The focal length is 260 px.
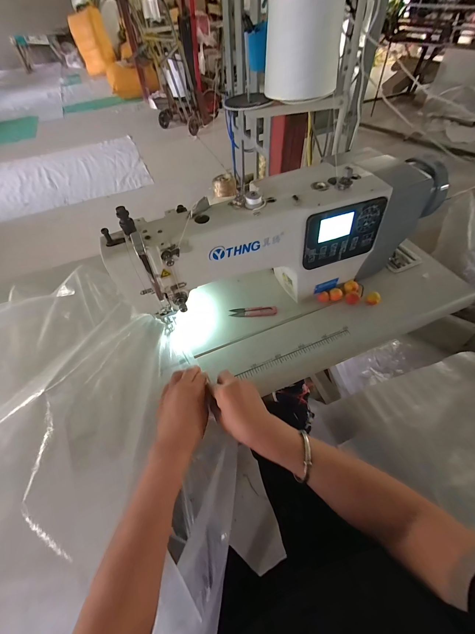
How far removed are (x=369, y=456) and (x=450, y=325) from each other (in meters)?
0.58

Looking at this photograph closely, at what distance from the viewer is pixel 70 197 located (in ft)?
7.12

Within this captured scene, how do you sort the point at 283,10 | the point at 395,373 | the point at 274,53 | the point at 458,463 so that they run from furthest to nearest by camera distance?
the point at 395,373
the point at 458,463
the point at 274,53
the point at 283,10

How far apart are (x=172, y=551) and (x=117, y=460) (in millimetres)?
169

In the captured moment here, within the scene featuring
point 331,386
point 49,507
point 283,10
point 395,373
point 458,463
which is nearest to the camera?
point 49,507

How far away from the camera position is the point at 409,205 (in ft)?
1.62

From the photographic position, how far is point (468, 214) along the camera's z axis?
1.30 meters

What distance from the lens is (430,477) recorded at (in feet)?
1.94

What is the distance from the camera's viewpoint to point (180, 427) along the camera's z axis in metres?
0.36

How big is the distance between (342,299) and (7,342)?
66.9 centimetres

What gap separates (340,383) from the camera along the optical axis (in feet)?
3.55

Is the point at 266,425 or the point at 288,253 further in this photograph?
the point at 288,253

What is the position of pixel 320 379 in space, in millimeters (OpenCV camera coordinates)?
(352, 262, 1101)

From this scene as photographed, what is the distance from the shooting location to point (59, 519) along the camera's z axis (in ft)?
1.12

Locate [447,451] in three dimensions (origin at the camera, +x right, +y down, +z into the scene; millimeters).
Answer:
(493, 316, 611)

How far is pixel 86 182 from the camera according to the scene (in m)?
2.31

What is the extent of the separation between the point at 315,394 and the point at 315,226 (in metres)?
0.90

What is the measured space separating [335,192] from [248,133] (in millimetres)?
1578

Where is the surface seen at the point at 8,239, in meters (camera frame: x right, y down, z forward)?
(-1.807, -0.609, 2.057)

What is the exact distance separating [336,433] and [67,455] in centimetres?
63.3

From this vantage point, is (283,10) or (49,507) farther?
(283,10)

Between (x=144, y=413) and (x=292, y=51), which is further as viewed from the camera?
(x=292, y=51)

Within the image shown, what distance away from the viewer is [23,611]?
0.968 feet
